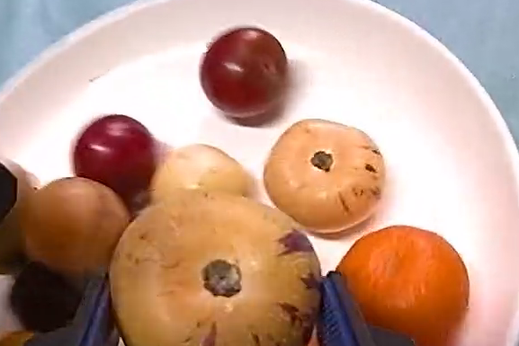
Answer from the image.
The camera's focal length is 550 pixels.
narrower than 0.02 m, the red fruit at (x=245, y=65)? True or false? False
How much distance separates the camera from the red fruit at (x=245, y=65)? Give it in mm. 229
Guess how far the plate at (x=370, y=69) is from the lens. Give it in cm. 23
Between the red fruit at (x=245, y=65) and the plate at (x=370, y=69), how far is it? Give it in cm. 6
